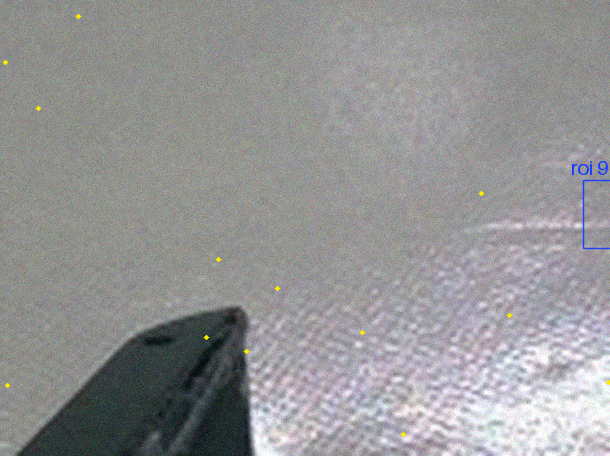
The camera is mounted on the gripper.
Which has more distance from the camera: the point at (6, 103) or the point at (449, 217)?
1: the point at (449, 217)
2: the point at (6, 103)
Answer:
2
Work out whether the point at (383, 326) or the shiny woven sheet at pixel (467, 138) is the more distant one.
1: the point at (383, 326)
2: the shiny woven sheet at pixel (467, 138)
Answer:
2
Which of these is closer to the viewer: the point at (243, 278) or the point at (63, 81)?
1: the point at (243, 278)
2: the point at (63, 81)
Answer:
1
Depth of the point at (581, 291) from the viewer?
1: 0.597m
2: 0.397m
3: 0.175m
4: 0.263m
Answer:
3
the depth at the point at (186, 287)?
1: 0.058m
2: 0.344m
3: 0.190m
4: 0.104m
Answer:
3
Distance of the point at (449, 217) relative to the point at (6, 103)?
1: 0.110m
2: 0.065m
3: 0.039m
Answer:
1
